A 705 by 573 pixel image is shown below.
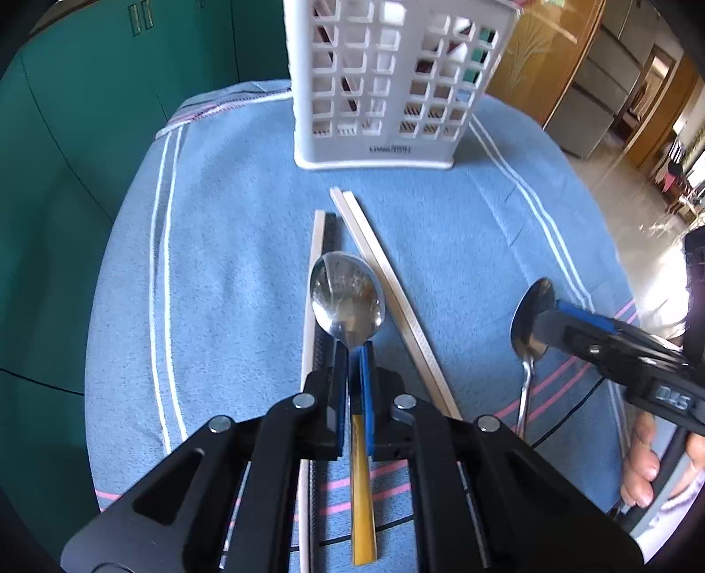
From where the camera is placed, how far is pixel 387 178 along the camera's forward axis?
0.664 ft

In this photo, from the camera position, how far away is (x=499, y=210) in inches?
7.94

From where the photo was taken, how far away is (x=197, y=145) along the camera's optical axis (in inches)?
7.89

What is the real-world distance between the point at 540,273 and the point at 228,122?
0.314 m

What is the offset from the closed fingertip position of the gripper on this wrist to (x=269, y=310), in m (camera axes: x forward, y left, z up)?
(0.017, 0.047, 0.017)

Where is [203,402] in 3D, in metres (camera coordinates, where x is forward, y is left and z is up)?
(0.120, 0.081, -0.067)

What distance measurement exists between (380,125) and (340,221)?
0.077m

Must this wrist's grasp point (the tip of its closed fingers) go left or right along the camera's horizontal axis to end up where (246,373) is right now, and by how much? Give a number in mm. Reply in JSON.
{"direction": "left", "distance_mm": 56}

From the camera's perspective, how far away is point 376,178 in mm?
201

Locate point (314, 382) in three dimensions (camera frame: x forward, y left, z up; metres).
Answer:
(0.094, 0.014, -0.038)

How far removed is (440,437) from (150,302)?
176 mm

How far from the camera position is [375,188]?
0.197 m

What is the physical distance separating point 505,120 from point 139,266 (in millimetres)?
418

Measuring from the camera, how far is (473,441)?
0.200 feet

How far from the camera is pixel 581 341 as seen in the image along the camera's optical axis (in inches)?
3.91

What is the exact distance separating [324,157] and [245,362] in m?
0.155

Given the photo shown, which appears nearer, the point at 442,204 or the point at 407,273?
the point at 407,273

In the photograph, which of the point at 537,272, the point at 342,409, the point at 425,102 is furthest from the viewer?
the point at 537,272

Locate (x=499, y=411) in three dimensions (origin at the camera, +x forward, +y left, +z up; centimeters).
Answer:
(13.3, -8.9, -8.0)

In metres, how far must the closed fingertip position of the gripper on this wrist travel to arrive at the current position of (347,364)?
0.025

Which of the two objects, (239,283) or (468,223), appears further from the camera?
(468,223)

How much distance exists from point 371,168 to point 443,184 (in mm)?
61

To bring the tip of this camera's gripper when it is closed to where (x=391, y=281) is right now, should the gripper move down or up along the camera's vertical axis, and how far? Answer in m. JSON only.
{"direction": "up", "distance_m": 0.034}

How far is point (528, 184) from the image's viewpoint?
22.1 cm

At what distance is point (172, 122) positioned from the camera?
0.721 ft

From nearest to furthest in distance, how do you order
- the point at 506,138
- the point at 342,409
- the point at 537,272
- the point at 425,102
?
1. the point at 342,409
2. the point at 425,102
3. the point at 537,272
4. the point at 506,138

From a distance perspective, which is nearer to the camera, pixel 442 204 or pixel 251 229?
pixel 251 229
